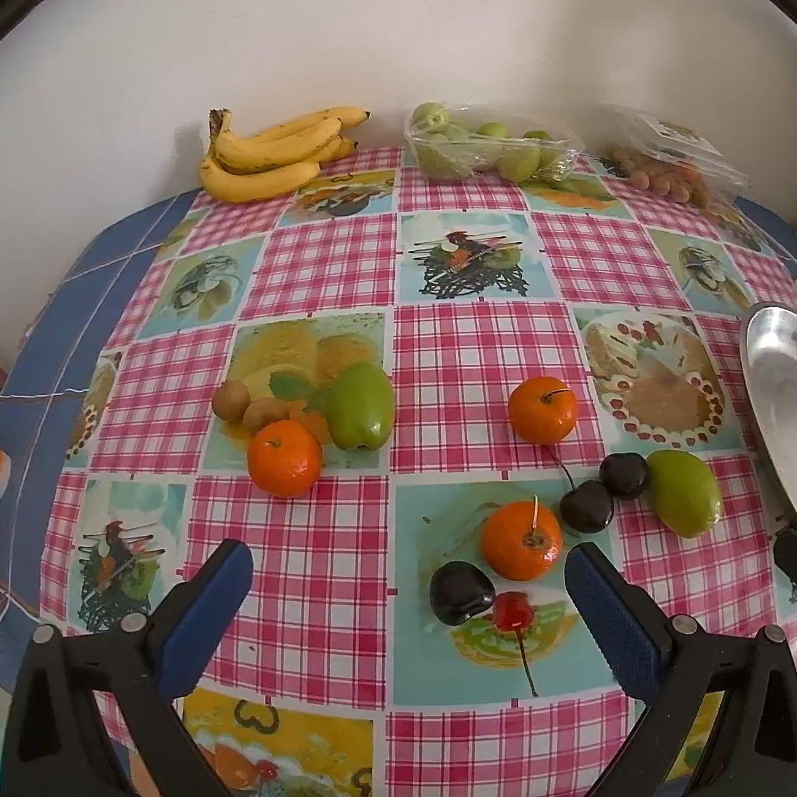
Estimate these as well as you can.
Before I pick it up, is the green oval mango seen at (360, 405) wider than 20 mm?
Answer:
Yes.
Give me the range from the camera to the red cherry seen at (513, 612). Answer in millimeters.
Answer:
160 mm.
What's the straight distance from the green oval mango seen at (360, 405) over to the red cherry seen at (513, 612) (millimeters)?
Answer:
126 mm.
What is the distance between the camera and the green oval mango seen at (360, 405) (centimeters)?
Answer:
18.5 cm.
